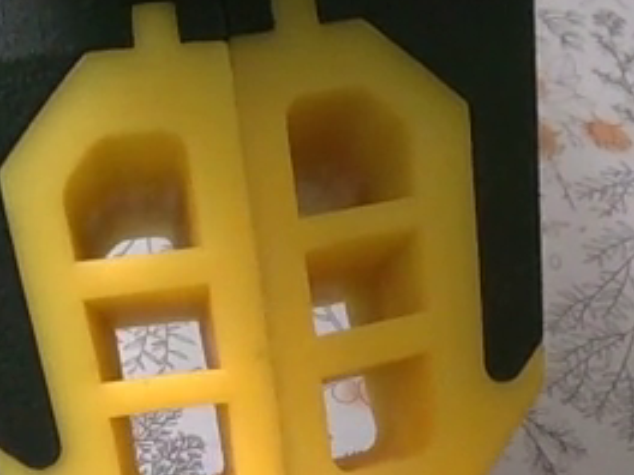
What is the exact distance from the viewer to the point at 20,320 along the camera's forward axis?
77mm

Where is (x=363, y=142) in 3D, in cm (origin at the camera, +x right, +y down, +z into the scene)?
(0.4, -0.9, 8.8)

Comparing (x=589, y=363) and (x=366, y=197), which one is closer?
(x=366, y=197)

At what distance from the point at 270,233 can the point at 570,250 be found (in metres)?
0.314

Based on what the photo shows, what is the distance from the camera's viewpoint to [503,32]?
0.082 meters

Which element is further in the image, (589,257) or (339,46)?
(589,257)

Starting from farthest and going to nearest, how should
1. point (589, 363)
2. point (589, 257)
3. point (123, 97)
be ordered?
point (589, 257) > point (589, 363) > point (123, 97)

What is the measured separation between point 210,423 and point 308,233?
22.9 centimetres

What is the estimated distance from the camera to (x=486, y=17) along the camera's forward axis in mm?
81

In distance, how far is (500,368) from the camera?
0.087 m

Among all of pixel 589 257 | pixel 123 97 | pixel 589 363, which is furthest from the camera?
pixel 589 257

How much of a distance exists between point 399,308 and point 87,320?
0.099ft

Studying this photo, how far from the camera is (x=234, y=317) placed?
0.080 metres

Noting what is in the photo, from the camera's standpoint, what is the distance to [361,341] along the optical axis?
8.4cm

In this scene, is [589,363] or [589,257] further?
[589,257]

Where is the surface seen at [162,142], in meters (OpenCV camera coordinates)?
(-0.013, -0.008, 0.079)

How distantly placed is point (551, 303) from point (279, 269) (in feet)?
0.951

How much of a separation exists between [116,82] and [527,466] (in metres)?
0.258

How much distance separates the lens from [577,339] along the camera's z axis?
0.344 meters

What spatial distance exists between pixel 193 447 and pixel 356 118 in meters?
0.225

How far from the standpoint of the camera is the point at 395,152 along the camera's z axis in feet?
0.280

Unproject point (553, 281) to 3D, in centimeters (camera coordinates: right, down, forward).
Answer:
(9.1, 1.8, 36.4)

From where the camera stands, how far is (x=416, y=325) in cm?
8.5
